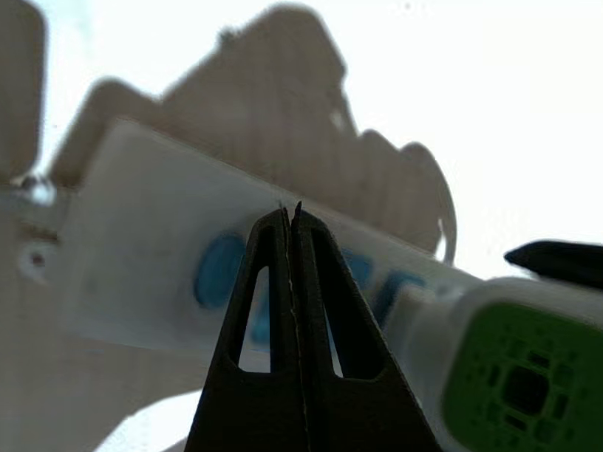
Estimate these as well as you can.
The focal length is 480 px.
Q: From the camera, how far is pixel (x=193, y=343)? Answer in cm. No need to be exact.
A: 13
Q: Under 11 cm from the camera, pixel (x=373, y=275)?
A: No.
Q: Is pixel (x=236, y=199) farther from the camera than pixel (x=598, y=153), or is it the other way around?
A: pixel (x=598, y=153)
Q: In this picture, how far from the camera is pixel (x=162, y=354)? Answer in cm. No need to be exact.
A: 13
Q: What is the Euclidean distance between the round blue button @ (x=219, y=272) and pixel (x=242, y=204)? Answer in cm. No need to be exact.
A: 2
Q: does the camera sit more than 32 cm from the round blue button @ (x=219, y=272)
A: No.
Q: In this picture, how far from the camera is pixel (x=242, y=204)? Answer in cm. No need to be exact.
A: 13
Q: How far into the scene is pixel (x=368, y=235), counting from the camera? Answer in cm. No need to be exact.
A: 16
